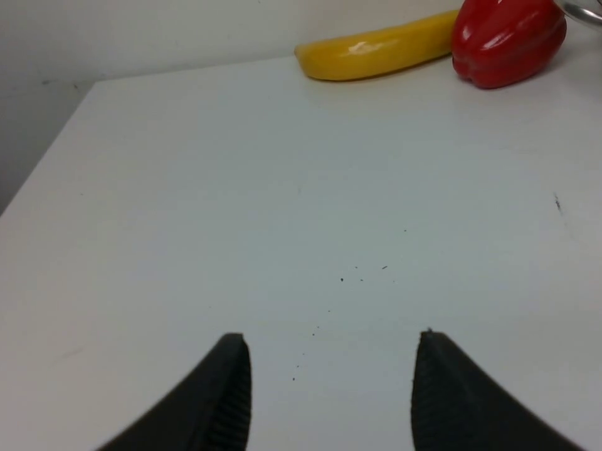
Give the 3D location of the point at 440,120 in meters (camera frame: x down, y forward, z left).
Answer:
(-0.079, 0.423, -0.105)

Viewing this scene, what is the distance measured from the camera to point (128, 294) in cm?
33.8

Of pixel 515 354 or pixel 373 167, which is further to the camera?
pixel 373 167

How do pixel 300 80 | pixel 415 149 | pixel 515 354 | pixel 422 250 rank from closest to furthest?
pixel 515 354 → pixel 422 250 → pixel 415 149 → pixel 300 80

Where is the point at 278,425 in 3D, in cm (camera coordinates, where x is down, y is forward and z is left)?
(9.1, 25.8, 1.0)

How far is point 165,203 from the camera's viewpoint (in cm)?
40.0

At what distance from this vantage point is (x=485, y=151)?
38.7 centimetres

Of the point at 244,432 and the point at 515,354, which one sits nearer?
the point at 244,432

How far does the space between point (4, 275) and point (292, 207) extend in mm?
188

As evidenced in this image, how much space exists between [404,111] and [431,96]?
0.095 feet

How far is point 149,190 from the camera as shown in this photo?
0.415 m

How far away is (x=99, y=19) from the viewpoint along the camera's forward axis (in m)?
0.532

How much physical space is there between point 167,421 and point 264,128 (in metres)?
0.388

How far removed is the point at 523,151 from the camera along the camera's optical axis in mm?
381

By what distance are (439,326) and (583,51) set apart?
0.315m

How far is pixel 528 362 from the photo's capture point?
0.261m

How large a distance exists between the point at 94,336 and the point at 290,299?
110 millimetres

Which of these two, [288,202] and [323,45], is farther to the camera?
[323,45]

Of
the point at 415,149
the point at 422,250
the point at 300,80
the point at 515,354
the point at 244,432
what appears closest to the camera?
the point at 244,432

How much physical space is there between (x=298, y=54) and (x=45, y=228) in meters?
0.254

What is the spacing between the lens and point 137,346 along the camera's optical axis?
1.006ft

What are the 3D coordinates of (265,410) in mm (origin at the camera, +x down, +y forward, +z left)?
(87, 265, 17)

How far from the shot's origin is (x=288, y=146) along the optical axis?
0.429 m
